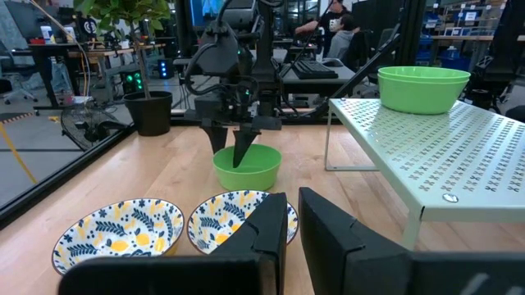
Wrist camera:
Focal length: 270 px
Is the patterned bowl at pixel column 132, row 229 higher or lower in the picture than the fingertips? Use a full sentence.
In the picture, the patterned bowl at pixel column 132, row 229 appears lower than the fingertips.
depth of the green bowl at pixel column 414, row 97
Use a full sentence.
The image puts the green bowl at pixel column 414, row 97 at a depth of 35.5 centimeters.
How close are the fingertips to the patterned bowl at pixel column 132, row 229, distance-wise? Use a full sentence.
Measured at the fingertips, my distance to the patterned bowl at pixel column 132, row 229 is 28.1 centimeters.
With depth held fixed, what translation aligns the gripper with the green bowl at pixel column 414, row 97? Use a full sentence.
The end effector points straight at the green bowl at pixel column 414, row 97 after shifting 19.1 centimeters right and 0.1 centimeters up.
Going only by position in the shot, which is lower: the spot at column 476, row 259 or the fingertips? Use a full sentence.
In the shot, the spot at column 476, row 259 appears lower than the fingertips.
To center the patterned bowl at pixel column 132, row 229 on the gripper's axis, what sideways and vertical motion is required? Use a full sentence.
To line the gripper up with the patterned bowl at pixel column 132, row 229 in its own frame, it should move 17.1 centimeters left and 14.4 centimeters down.
